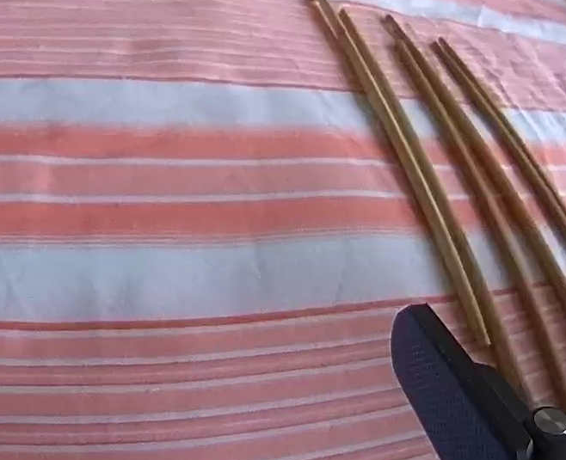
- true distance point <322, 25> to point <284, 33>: 3 centimeters
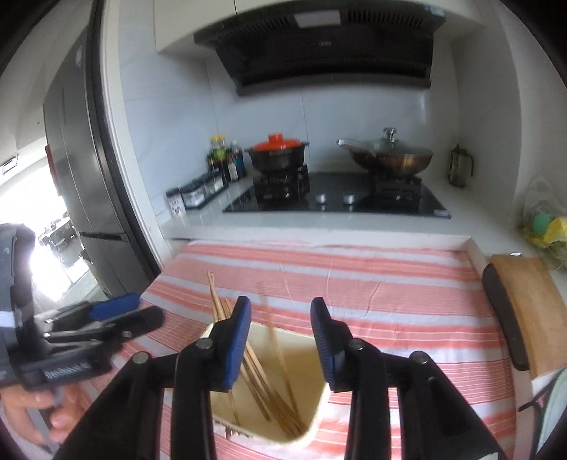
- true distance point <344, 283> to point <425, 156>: 50 centimeters
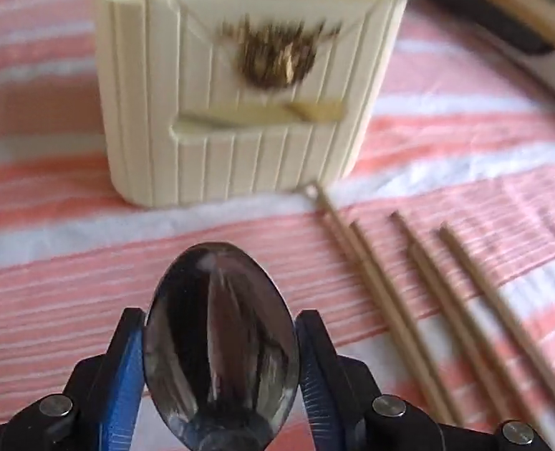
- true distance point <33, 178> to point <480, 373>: 28 centimeters
